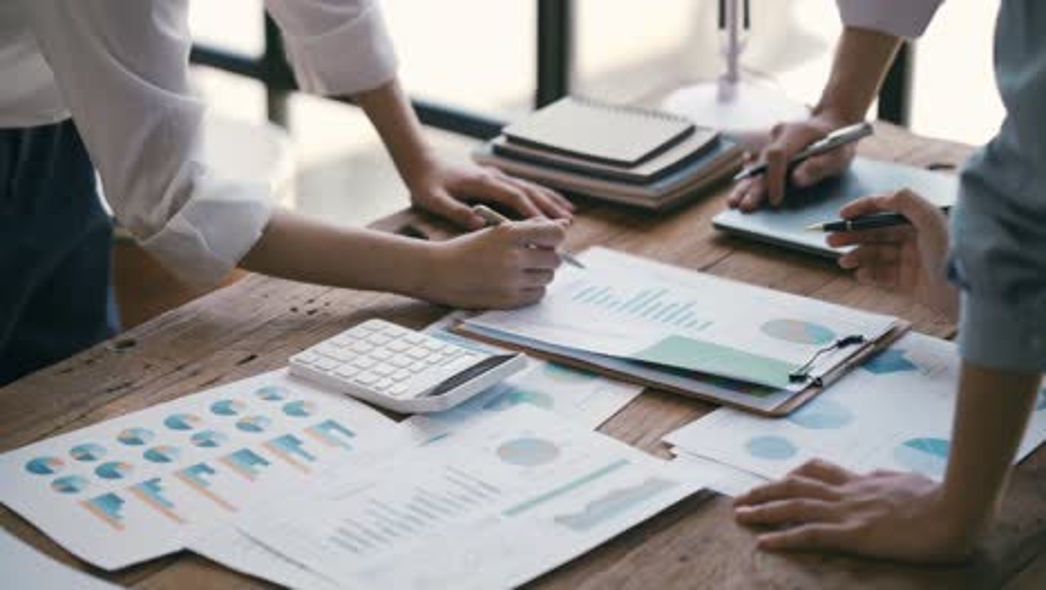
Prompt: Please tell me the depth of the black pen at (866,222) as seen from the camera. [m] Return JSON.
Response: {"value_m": 1.790}

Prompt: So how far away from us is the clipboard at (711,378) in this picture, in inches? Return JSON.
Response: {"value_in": 66.5}

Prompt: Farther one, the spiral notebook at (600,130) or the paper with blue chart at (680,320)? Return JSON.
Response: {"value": "spiral notebook"}

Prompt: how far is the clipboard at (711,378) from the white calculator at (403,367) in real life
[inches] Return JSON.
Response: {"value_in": 8.4}

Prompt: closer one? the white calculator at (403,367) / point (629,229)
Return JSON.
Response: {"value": "white calculator at (403,367)"}

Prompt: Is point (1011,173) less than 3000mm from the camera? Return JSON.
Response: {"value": true}

